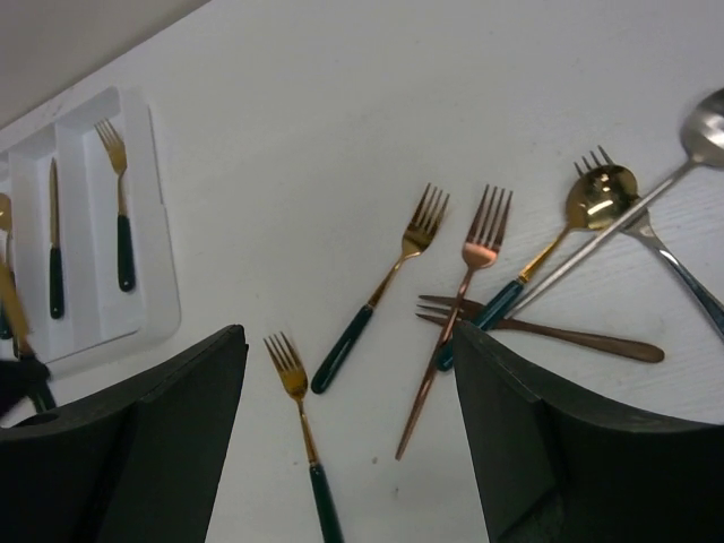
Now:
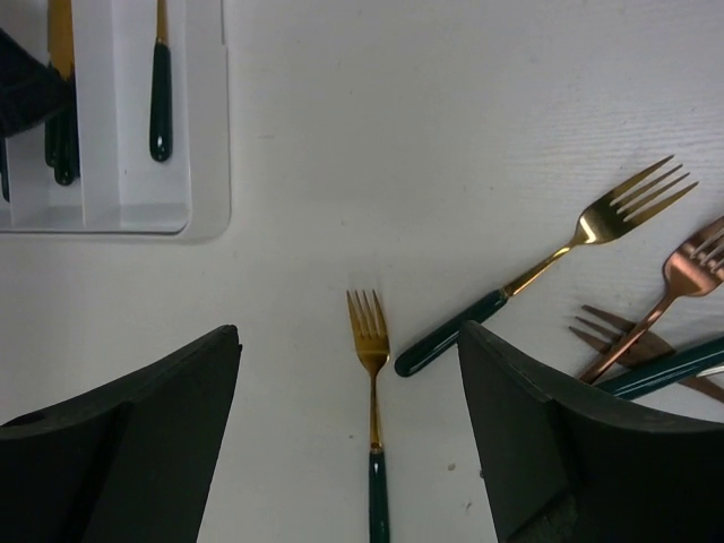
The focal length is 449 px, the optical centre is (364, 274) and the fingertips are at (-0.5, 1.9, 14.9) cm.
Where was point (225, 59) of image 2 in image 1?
[164, 213]
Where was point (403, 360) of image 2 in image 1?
[316, 379]
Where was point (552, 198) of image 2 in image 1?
[381, 234]
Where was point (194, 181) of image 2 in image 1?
[146, 291]
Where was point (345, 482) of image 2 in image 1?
[299, 506]
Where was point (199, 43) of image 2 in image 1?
[143, 205]
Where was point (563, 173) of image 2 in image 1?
[383, 217]
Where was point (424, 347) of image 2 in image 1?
[328, 365]
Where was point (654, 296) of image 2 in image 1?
[462, 276]
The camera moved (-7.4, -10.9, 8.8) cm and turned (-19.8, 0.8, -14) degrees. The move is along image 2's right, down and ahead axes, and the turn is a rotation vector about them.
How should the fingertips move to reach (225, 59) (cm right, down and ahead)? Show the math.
In image 1: (164, 213)
Lens distortion: small
With the camera's turn undone = (164, 213) rotated by (19.8, -0.8, 14) degrees = (172, -17)
Parallax in y = -17 - 59 = -76 px
Pixels from centre = -17 - 274 = -291 px
Depth = (focal length * move down - pixels from centre * move ahead) / parallax = (449 * (-10.9) - (-291) * 8.8) / (-76) = (-4894.1 - (-2560.8)) / (-76) = -2333.3 / (-76) = 30.7 cm
Right of the camera ~ -9.6 cm
Down from the camera ~ -14.9 cm
From the fingertips = (right, down, depth) - fingertips = (-9.6, -14.9, 30.7) - (-0.5, 1.9, 14.9) = (-9.1, -16.8, 15.8) cm
Between the fingers? no
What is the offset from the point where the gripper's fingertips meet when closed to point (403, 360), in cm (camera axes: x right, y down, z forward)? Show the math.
In image 1: (316, 379)
Lens distortion: small
With the camera's turn undone = (316, 379) rotated by (19.8, -0.8, 14) degrees = (306, 208)
Parallax in y = 208 - 360 = -152 px
Pixels from centre = 208 - 274 = -66 px
Depth = (focal length * move down - pixels from centre * move ahead) / parallax = (449 * (-10.9) - (-66) * 8.8) / (-152) = (-4894.1 - (-580.8)) / (-152) = -4313.3 / (-152) = 28.4 cm
Right of the camera = (x - centre x) * depth / focal length = (403 - 364) * 28.4 / 449 = 2.5 cm
Down from the camera = (y - centre y) * depth / focal length = (360 - 274) * 28.4 / 449 = 5.4 cm
From the fingertips = (right, down, depth) - fingertips = (2.5, 5.4, 28.4) - (-0.5, 1.9, 14.9) = (3.0, 3.5, 13.5) cm
Between the fingers? no
